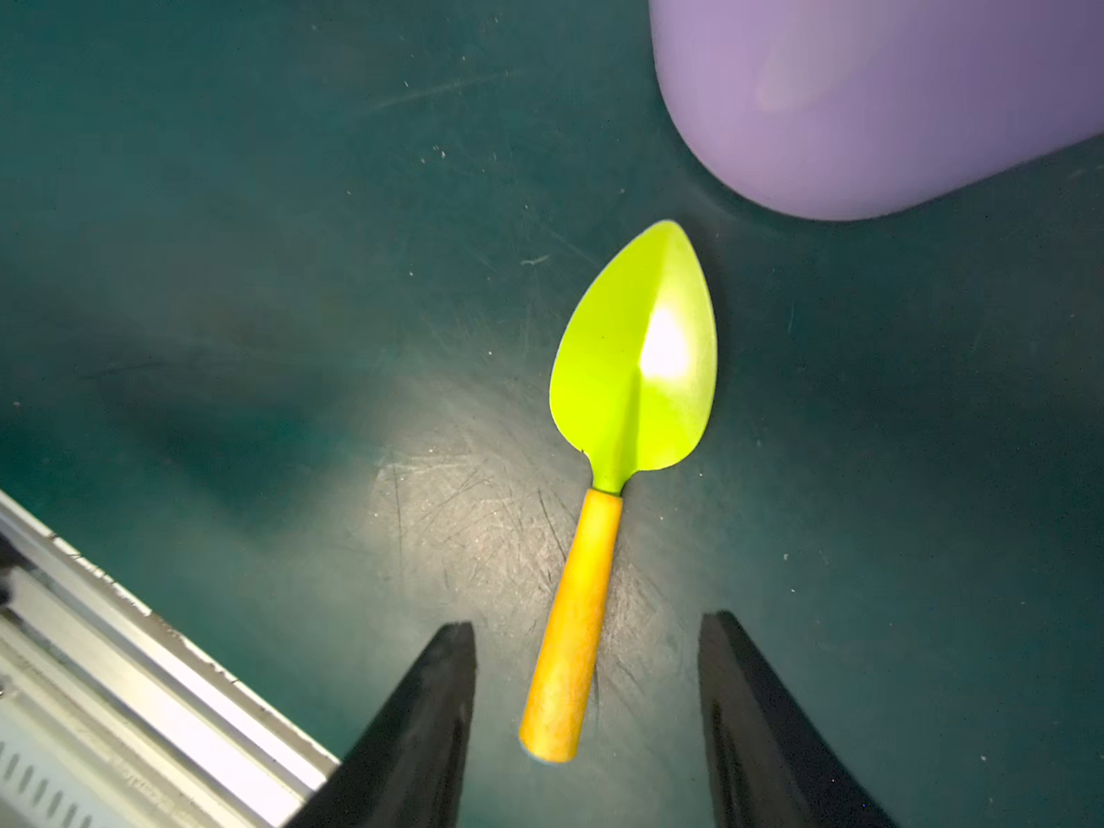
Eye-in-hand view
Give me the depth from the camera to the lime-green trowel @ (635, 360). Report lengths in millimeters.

The camera is 207 mm from the lime-green trowel @ (635, 360).

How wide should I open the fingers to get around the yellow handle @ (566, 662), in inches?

I'd say 0.9 in.

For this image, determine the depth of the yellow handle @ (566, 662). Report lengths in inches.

7.6 in or so.

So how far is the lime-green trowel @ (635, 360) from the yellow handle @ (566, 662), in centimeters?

Roughly 12.3 cm.

